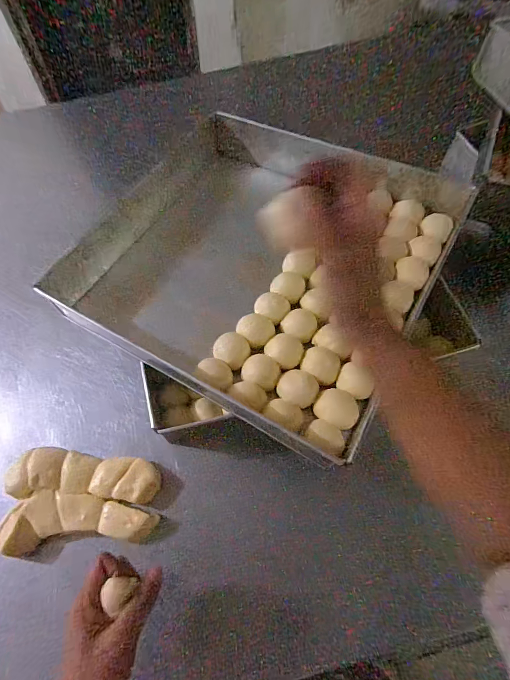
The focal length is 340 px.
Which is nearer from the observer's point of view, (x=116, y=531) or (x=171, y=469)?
(x=116, y=531)

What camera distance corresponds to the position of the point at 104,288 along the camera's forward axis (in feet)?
1.611

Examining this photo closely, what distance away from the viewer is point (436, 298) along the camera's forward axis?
18.08 inches

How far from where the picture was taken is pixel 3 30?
5.524ft

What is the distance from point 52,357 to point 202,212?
32.5cm

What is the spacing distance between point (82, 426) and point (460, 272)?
2.177 feet

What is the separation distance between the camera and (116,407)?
455mm

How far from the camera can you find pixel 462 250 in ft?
2.050

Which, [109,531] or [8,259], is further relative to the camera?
[8,259]

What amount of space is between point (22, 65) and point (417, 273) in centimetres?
227.5

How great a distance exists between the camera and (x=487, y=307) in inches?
23.98

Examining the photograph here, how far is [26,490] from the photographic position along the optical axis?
14.54 inches

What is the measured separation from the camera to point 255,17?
42.86 inches

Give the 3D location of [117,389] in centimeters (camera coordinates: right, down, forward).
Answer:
(-19.7, 7.3, 46.9)

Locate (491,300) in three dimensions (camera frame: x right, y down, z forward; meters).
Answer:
(0.389, -0.059, 0.603)

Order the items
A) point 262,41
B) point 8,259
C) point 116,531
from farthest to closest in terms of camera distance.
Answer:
point 8,259
point 262,41
point 116,531

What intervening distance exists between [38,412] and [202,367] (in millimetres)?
262

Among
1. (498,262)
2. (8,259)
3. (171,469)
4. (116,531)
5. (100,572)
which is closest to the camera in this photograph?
(100,572)

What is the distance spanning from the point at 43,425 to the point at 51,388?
0.054 metres

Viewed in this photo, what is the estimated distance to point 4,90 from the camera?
5.811ft

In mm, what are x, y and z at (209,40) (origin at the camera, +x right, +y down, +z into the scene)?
(-151, -921, 1154)

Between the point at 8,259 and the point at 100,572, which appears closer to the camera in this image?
the point at 100,572

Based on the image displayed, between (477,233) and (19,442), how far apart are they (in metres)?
0.768
